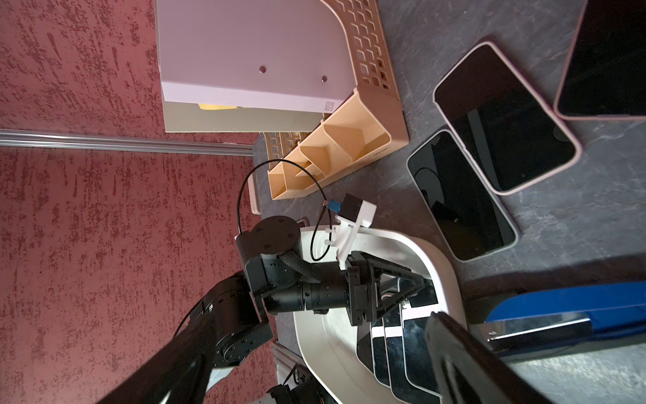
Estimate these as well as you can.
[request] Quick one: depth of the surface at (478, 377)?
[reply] 0.066 m.
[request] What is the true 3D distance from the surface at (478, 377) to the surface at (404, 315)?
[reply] 0.300 m.
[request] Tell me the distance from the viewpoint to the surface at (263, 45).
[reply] 0.291 m.
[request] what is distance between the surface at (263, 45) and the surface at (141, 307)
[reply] 0.794 m.
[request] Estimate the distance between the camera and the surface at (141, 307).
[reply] 0.692 m.
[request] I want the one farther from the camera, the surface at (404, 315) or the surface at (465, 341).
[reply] The surface at (404, 315).
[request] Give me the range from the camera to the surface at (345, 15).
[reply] 0.320 m.
